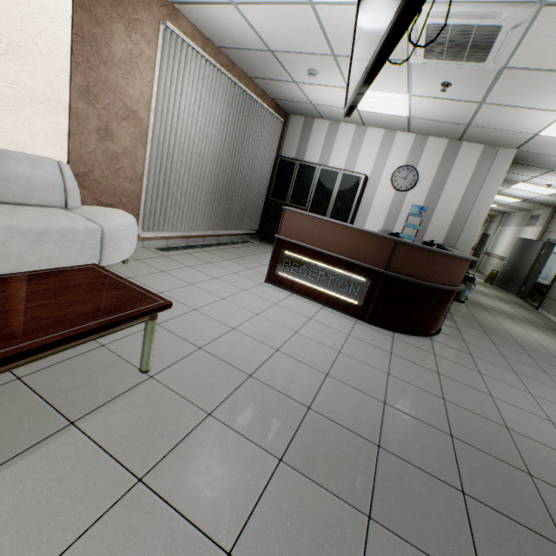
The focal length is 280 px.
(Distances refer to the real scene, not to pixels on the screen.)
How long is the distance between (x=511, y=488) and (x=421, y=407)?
685 mm

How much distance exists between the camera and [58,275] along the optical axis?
177 centimetres

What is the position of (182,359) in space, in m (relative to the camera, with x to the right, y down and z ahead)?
(-0.73, 0.63, 2.15)

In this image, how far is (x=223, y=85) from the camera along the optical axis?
15.6 feet

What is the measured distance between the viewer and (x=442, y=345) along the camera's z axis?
12.4ft

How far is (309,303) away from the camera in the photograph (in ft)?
13.1

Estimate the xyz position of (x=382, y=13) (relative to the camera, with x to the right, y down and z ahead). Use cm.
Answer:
(47, -119, 125)

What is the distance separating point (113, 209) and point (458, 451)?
4.29 m

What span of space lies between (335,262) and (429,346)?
1.63 metres

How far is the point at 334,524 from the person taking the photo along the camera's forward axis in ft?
4.28

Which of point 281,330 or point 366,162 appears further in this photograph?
point 366,162

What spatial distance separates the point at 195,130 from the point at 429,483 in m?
5.20

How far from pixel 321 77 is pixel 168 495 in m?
5.55

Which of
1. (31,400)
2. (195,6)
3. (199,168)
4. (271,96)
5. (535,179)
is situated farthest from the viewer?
(535,179)

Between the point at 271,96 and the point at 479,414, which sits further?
the point at 271,96

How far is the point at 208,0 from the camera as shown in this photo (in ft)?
10.9

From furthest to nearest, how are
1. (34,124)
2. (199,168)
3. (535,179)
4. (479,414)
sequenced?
(535,179)
(199,168)
(34,124)
(479,414)

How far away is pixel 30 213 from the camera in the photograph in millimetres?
2520

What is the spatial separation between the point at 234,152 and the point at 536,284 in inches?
447

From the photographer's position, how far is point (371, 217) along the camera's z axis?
22.2 ft

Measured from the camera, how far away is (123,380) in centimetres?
180

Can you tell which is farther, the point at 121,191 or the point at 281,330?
the point at 121,191

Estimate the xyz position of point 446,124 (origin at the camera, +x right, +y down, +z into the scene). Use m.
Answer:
(3.09, -2.82, 5.12)
